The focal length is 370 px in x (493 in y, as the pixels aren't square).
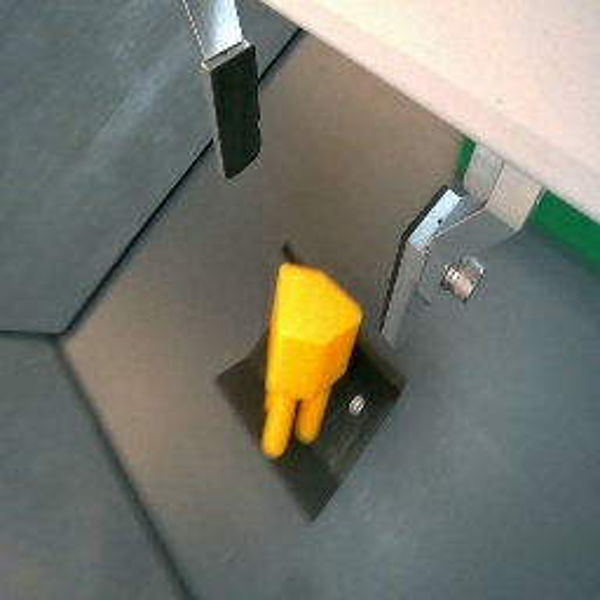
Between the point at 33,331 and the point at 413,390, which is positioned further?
the point at 33,331

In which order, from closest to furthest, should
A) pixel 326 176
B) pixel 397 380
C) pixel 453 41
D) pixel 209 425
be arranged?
pixel 453 41 → pixel 397 380 → pixel 209 425 → pixel 326 176

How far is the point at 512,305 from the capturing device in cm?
31.1

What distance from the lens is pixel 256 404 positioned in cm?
31.7

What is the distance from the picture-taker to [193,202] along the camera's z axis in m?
0.40

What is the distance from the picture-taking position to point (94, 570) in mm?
300

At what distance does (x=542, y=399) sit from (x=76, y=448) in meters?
0.42

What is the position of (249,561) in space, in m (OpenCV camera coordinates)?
(-0.038, 0.170, 0.314)

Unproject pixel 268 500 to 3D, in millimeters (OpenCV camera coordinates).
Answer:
(-22, 133, 321)

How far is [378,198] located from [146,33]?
26.7cm

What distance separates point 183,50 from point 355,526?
38.6 cm

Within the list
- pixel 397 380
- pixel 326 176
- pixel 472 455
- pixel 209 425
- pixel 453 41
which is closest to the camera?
pixel 453 41

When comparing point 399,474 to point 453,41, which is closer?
point 453,41

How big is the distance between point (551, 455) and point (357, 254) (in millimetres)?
199

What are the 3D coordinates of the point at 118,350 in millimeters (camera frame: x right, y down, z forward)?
(-185, 40, 385)

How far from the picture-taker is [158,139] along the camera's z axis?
0.39 metres

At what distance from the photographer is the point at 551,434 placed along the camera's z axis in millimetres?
285

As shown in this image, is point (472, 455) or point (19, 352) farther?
point (19, 352)

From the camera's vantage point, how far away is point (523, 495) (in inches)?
11.06

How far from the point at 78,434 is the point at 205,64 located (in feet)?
1.07

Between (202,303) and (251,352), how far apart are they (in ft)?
0.23

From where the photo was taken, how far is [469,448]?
0.970 ft

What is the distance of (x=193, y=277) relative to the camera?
38.4cm
